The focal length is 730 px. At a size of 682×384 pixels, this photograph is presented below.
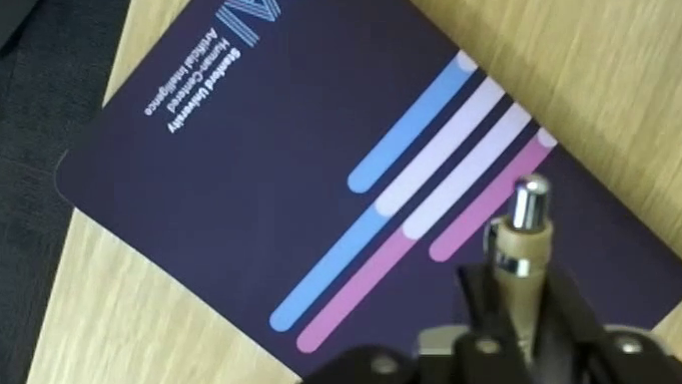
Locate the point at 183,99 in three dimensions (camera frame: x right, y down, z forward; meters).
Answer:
(-0.054, -0.032, 0.260)

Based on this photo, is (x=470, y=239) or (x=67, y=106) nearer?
(x=470, y=239)

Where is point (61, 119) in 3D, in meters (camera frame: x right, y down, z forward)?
(-0.384, -0.098, 1.048)

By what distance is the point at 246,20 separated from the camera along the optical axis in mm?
254

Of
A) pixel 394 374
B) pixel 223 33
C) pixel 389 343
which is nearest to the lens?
pixel 394 374

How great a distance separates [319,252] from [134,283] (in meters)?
0.074

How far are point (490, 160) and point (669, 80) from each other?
0.075 m

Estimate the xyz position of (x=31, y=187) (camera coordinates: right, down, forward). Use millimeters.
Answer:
(-438, -5, 1076)

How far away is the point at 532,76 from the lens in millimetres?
270

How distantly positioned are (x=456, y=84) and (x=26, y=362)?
1.070 metres

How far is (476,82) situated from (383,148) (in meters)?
0.040

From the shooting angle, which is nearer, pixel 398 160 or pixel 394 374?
pixel 394 374

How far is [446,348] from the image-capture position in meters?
0.136

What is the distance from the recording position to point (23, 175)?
1071 millimetres

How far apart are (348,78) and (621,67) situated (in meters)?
0.102

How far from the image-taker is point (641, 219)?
0.283 metres

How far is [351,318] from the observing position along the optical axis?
280mm

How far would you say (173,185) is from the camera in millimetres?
267

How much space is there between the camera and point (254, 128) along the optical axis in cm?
26.3

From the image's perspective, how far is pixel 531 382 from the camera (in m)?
0.109

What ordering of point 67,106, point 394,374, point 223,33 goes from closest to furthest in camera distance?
1. point 394,374
2. point 223,33
3. point 67,106

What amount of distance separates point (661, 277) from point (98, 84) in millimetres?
897
